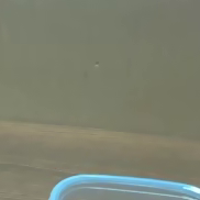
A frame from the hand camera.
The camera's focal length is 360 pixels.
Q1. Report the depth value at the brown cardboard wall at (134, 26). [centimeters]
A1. Approximately 58.9 centimeters.

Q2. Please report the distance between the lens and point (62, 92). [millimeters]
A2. I'd say 620 millimeters.

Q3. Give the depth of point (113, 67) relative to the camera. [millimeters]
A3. Maybe 609 millimeters.

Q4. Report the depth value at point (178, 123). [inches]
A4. About 25.4 inches.

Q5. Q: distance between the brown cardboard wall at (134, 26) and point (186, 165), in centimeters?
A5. Around 22.8 centimeters, point to point.

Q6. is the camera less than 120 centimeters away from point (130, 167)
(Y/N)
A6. Y

